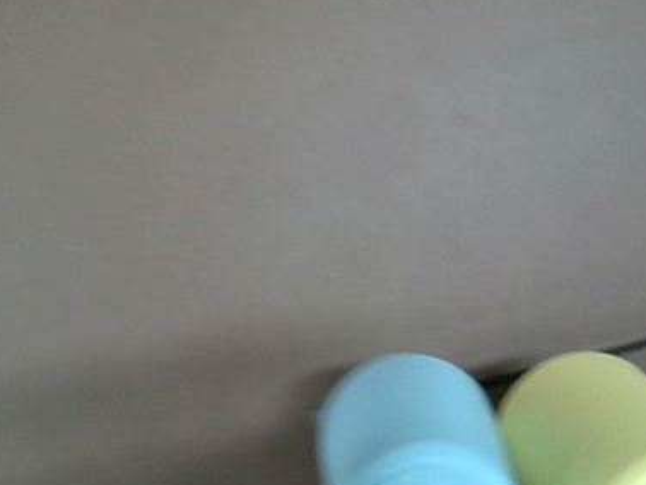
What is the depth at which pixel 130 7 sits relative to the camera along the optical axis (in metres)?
0.361

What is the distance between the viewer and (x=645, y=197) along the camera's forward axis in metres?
0.368

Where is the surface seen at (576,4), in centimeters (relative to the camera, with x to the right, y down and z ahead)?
(13.9, -13.1, 36.8)

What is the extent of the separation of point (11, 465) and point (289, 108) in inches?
9.81

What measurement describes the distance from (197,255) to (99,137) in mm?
83

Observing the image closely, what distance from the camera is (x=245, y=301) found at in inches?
14.25

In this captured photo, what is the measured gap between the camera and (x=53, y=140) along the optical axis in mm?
360

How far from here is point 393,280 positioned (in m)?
0.364

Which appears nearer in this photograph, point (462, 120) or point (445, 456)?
point (445, 456)

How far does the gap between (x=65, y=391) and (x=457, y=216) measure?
236 millimetres

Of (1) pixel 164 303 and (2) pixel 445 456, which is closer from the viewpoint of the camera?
(2) pixel 445 456

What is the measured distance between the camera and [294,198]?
36.3cm

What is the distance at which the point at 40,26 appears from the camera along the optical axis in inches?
14.16

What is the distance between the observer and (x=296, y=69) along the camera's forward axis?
36.3cm

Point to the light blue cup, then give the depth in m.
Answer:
[412,477], 0.211 m

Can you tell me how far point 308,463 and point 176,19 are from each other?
253mm

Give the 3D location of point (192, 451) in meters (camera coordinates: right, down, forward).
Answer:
(-0.072, 0.116, 0.361)
